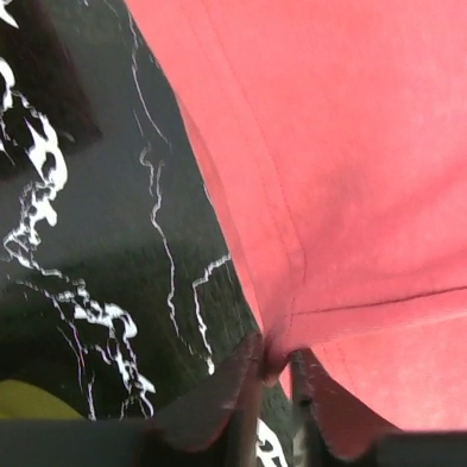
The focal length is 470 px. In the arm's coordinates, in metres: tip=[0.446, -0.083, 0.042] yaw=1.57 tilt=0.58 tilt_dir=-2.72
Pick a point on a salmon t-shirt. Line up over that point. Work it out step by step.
Salmon t-shirt: at (430, 172)
Going straight down, the gripper lands at: (286, 330)
Gap right in the picture ~ 0.043 m
Gap up in the picture ~ 0.055 m
Picture right, in the arm's axes = (cos(yaw), sin(yaw)) = (cos(1.57), sin(1.57)) = (0.001, 1.000)
Picture up, in the arm's axes = (-sin(yaw), cos(yaw)) = (-1.000, 0.001)
Move = gap right * picture right + gap up * picture up = 0.043 * (0.001, 1.000) + 0.055 * (-1.000, 0.001) = (-0.055, 0.043) m
New position = tip + move = (0.446, -0.083) + (-0.055, 0.043) = (0.391, -0.040) m
Distance to move = sqrt((-0.055)**2 + 0.043**2) = 0.070 m
Lined up before moving (within 0.02 m)? 0.070 >= 0.02, so no
